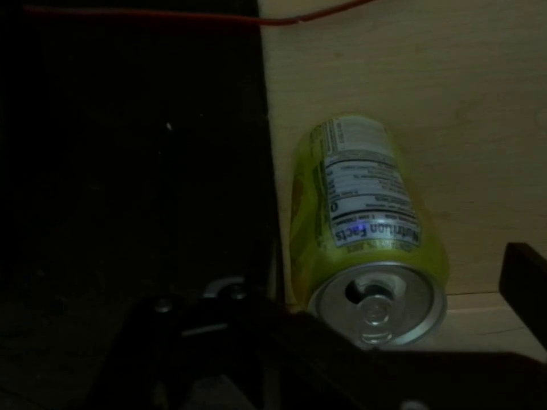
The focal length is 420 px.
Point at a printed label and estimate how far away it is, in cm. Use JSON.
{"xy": [371, 206], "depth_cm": 17.0}
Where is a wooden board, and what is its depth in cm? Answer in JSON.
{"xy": [521, 89], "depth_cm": 23.4}
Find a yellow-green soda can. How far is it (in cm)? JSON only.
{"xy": [368, 277], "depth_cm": 16.0}
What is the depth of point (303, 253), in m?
0.172
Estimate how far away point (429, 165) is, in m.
0.266
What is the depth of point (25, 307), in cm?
32.7
